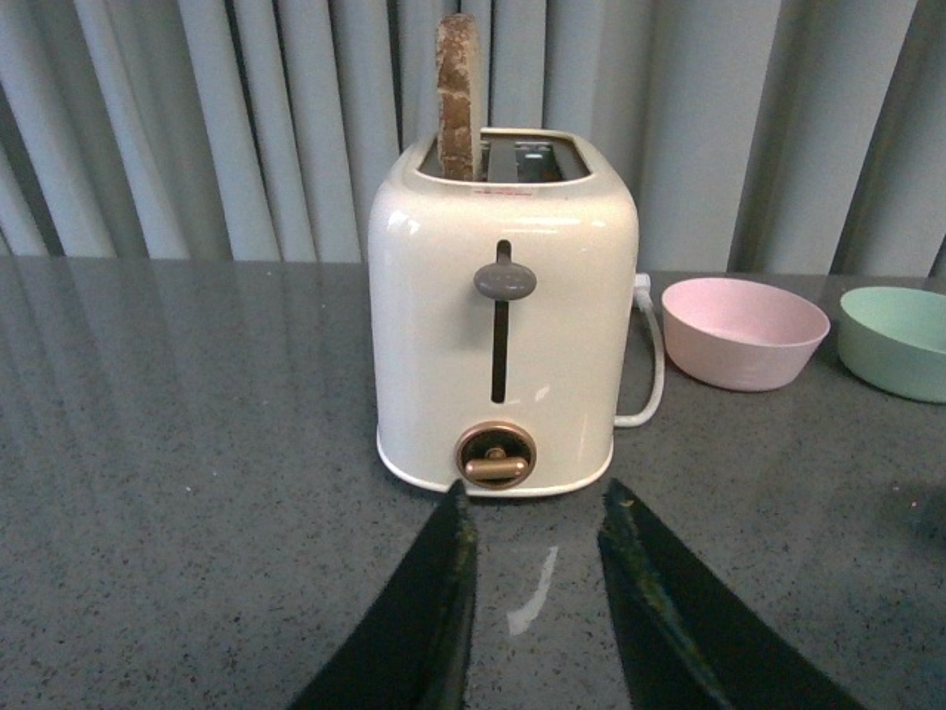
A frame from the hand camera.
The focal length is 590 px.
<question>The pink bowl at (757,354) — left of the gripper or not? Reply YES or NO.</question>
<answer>NO</answer>
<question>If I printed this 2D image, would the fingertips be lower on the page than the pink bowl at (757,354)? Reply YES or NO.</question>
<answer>YES.</answer>
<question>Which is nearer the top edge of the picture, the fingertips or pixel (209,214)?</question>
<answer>Pixel (209,214) is nearer the top of the picture than the fingertips.</answer>
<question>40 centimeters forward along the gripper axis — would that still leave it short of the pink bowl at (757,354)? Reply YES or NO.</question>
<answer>NO</answer>
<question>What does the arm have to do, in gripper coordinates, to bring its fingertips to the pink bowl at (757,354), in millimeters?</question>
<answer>You'd move 182 millimeters right, 121 millimeters down and 265 millimeters forward.</answer>
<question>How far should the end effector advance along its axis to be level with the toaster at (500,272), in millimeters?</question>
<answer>Roughly 132 millimeters ahead of the tips.</answer>
